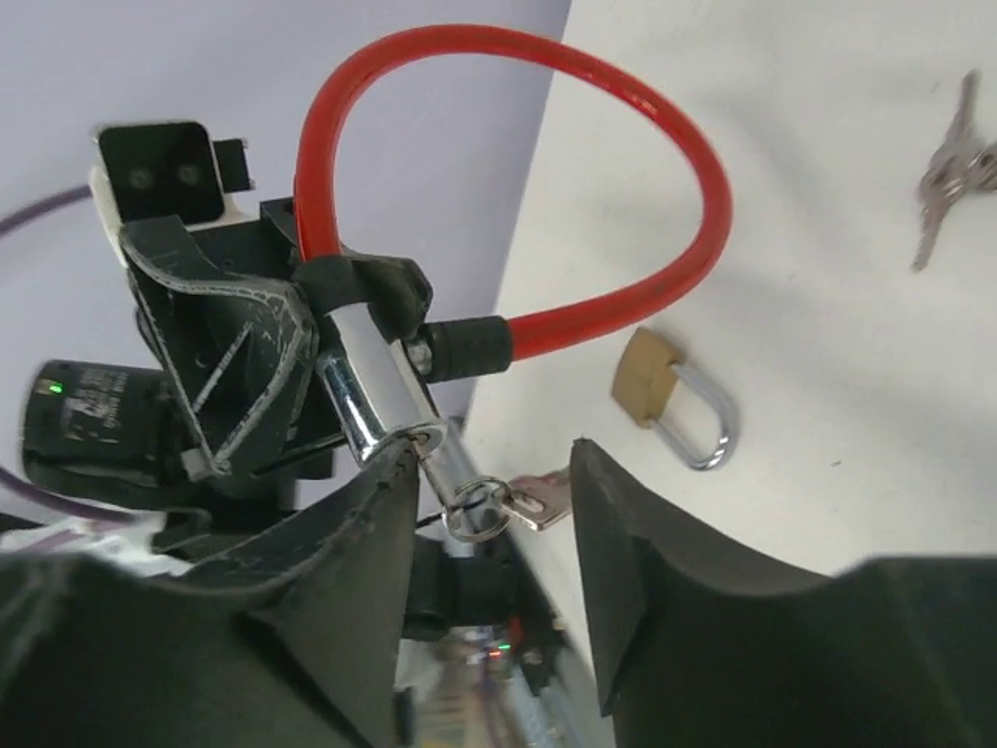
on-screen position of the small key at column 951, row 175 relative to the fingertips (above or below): above
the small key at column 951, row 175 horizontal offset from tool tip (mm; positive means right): 184
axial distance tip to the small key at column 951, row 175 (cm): 13.8
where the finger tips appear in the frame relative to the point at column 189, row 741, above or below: above
